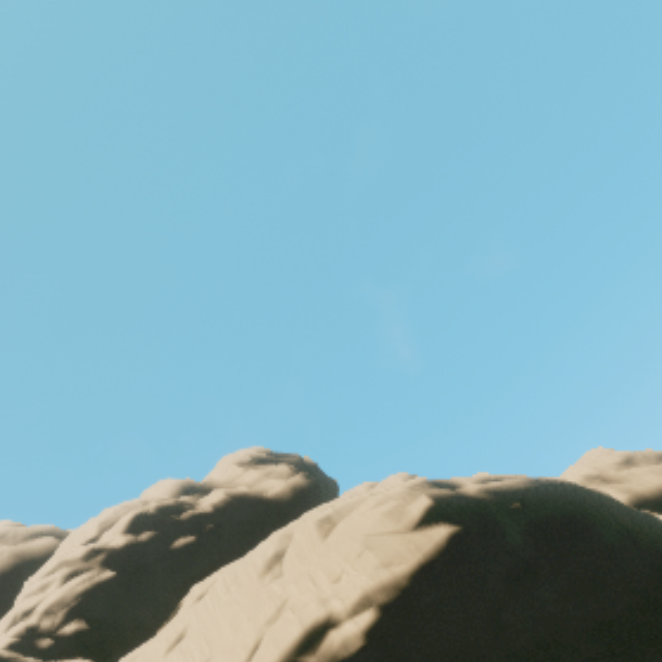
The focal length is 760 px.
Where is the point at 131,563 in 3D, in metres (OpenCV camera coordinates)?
(-15.08, 17.91, 56.37)

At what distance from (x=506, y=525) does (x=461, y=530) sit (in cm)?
477

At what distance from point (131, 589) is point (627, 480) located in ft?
167

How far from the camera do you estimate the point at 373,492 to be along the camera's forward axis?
46.3 metres

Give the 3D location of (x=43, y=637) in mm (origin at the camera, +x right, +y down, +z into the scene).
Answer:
(-19493, 20998, 49930)

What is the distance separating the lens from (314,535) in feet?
144

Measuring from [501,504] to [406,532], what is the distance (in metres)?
7.59

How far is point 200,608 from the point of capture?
4633cm

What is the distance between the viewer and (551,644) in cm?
3706

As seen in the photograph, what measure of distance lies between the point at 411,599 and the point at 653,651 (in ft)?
42.4

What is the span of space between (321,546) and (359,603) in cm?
787

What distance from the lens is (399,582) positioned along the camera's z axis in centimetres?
3575

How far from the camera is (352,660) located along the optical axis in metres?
33.2

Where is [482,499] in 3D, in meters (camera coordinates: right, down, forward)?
(9.22, 10.31, 44.42)

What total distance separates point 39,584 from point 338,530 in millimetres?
26879

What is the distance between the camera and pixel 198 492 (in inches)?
2815

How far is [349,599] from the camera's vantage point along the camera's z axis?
3537 cm

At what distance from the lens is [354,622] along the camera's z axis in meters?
34.1
